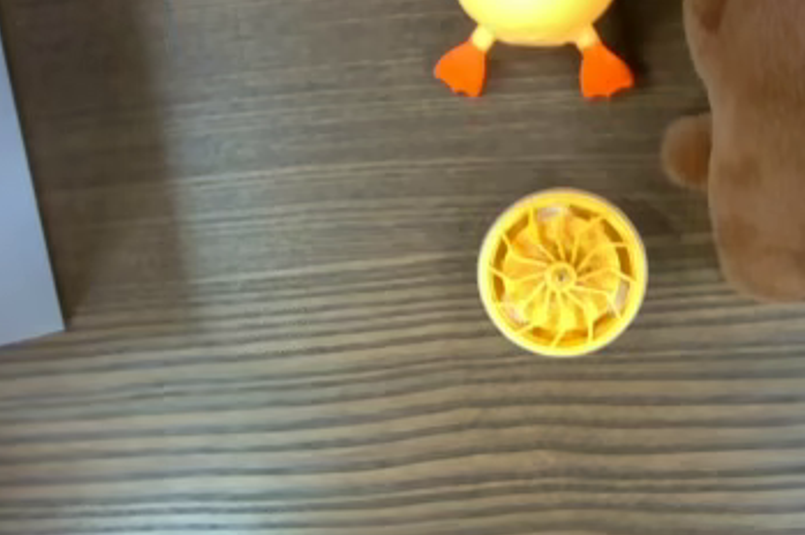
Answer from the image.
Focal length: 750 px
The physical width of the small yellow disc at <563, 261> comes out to 51 millimetres.
